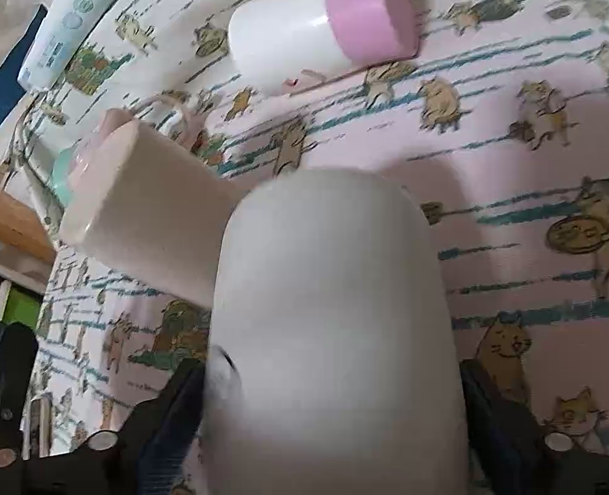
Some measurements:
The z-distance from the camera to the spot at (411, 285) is 99 mm.
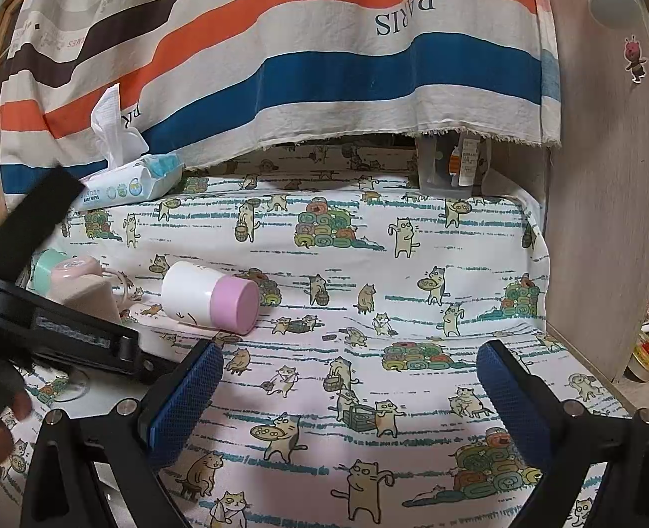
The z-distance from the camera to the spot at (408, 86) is 323 mm.
